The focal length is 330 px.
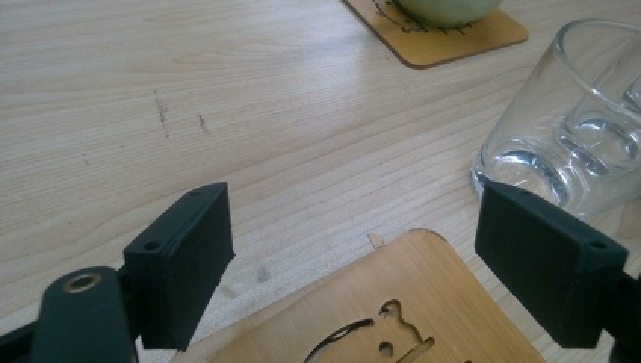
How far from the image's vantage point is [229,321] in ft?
0.454

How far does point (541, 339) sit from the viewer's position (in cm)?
14.9

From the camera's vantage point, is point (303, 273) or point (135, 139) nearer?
point (303, 273)

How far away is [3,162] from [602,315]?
0.246m

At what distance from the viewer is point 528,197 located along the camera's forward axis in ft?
0.285

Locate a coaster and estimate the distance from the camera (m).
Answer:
[393, 318], 0.139 m

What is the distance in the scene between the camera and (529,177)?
7.54 inches

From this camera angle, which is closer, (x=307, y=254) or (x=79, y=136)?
(x=307, y=254)

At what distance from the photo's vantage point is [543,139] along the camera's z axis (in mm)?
158

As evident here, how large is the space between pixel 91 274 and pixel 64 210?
12.4 centimetres

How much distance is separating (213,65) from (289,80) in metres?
0.053

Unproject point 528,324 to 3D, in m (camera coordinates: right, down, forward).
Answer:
(0.097, 0.067, 0.152)

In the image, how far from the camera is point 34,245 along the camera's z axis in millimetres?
147

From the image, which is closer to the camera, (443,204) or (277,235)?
(277,235)

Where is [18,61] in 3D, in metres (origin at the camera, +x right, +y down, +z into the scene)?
(-0.194, -0.077, 0.209)

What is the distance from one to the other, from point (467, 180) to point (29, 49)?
11.59 inches

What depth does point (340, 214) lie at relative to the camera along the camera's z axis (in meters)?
0.173

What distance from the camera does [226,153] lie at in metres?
0.187
